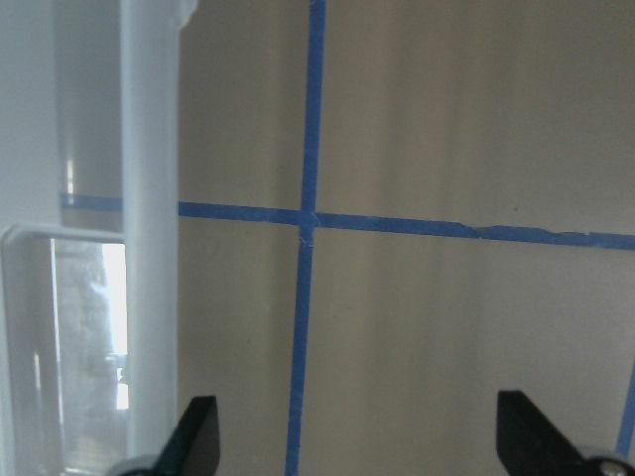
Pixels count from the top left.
Question: the depth at the spot at pixel x=566, y=77? (in cm)
Answer: The depth is 28.3 cm.

Question: What's the distance from my viewpoint to the spot at pixel x=252, y=318? (in cm)
Answer: Its depth is about 32.7 cm.

Question: What depth would a depth sensor at the camera report for the spot at pixel x=24, y=102? (in cm)
Answer: I'd estimate 30.5 cm.

Question: Report the depth value at the spot at pixel x=518, y=308. (in cm)
Answer: About 31.5 cm.

